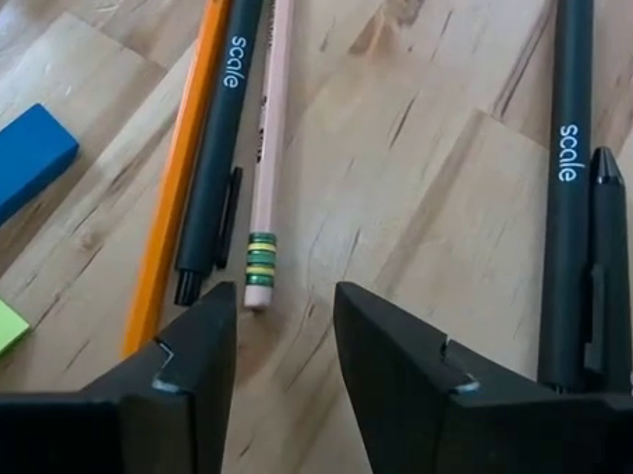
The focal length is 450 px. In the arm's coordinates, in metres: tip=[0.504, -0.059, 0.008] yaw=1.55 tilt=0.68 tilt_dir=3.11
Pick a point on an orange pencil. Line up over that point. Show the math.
Orange pencil: at (145, 307)
Where the gripper would land: (290, 313)
Gap right in the picture: about -0.038 m
Gap up in the picture: about 0.001 m
Picture right, in the arm's axes = (cos(yaw), sin(yaw)) = (cos(1.55), sin(1.55)) = (0.021, 1.000)
Picture up, in the arm's axes = (-sin(yaw), cos(yaw)) = (-1.000, 0.021)
Move = gap right * picture right + gap up * picture up = -0.038 * (0.021, 1.000) + 0.001 * (-1.000, 0.021) = (-0.002, -0.038) m
New position = tip + move = (0.504, -0.059) + (-0.002, -0.038) = (0.502, -0.097) m
Distance to move = sqrt((-0.002)^2 + (-0.038)^2) = 0.038 m
Lined up to begin with (within 0.02 m)? 0.038 >= 0.02, so no
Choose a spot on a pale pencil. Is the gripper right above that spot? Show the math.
Pale pencil: at (264, 239)
Where the gripper would land: (290, 313)
Gap right in the picture: about -0.007 m
Gap up in the picture: about 0.020 m
Picture right, in the arm's axes = (cos(yaw), sin(yaw)) = (cos(1.55), sin(1.55)) = (0.021, 1.000)
Picture up, in the arm's axes = (-sin(yaw), cos(yaw)) = (-1.000, 0.021)
Move = gap right * picture right + gap up * picture up = -0.007 * (0.021, 1.000) + 0.020 * (-1.000, 0.021) = (-0.020, -0.007) m
New position = tip + move = (0.504, -0.059) + (-0.020, -0.007) = (0.484, -0.066) m
Distance to move = sqrt((-0.020)^2 + (-0.007)^2) = 0.021 m
Lined up (within 0.02 m)? 0.021 >= 0.02, so no
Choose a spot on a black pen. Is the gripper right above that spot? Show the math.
Black pen: at (563, 293)
Where the gripper would land: (290, 313)
Gap right in the picture: about 0.071 m
Gap up in the picture: about 0.004 m
Picture right, in the arm's axes = (cos(yaw), sin(yaw)) = (cos(1.55), sin(1.55)) = (0.021, 1.000)
Picture up, in the arm's axes = (-sin(yaw), cos(yaw)) = (-1.000, 0.021)
Move = gap right * picture right + gap up * picture up = 0.071 * (0.021, 1.000) + 0.004 * (-1.000, 0.021) = (-0.003, 0.071) m
New position = tip + move = (0.504, -0.059) + (-0.003, 0.071) = (0.501, 0.012) m
Distance to move = sqrt((-0.003)^2 + 0.071^2) = 0.071 m
Lined up (within 0.02 m)? 0.071 >= 0.02, so no
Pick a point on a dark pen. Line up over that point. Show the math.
Dark pen: at (609, 347)
Where the gripper would land: (290, 313)
Gap right in the picture: about 0.080 m
Gap up in the picture: about -0.009 m
Picture right, in the arm's axes = (cos(yaw), sin(yaw)) = (cos(1.55), sin(1.55)) = (0.021, 1.000)
Picture up, in the arm's axes = (-sin(yaw), cos(yaw)) = (-1.000, 0.021)
Move = gap right * picture right + gap up * picture up = 0.080 * (0.021, 1.000) + (-0.009) * (-1.000, 0.021) = (0.011, 0.080) m
New position = tip + move = (0.504, -0.059) + (0.011, 0.080) = (0.515, 0.021) m
Distance to move = sqrt(0.011^2 + 0.080^2) = 0.081 m
Lined up to begin with (within 0.02 m)? 0.081 >= 0.02, so no
